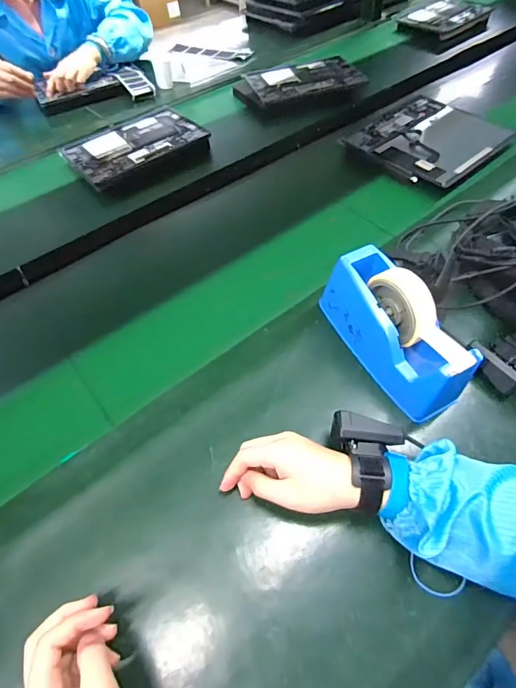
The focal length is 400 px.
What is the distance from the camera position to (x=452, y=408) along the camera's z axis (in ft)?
1.54

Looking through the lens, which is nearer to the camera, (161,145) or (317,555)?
(317,555)

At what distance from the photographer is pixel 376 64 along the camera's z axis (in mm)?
1217

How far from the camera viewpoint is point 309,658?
13.68 inches

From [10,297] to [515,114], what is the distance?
1256 millimetres

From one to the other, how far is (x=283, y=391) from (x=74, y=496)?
255mm

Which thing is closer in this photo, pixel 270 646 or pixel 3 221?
pixel 270 646

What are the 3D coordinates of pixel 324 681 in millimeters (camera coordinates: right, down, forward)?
(56, 288, 338)

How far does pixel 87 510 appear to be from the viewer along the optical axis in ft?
1.35

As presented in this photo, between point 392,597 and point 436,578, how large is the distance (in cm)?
4.6

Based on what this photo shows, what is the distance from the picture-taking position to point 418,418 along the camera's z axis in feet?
1.50

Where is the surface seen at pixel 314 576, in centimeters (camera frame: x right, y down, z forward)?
(5.4, 22.2, 37.8)

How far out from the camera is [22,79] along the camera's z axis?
86.9 centimetres

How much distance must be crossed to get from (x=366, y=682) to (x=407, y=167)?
711 mm

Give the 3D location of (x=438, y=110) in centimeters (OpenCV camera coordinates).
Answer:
(36.8, -47.7, 80.8)

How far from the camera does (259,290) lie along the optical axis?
2.206 ft

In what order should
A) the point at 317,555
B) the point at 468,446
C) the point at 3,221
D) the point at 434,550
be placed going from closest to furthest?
the point at 434,550 → the point at 317,555 → the point at 468,446 → the point at 3,221

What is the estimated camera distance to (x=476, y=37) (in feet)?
3.67

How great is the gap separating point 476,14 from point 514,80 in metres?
0.98

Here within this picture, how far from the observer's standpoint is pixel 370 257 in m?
0.48

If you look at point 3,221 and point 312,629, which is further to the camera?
point 3,221

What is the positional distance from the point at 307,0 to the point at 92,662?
1421 mm

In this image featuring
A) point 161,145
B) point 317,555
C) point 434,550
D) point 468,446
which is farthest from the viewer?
point 161,145
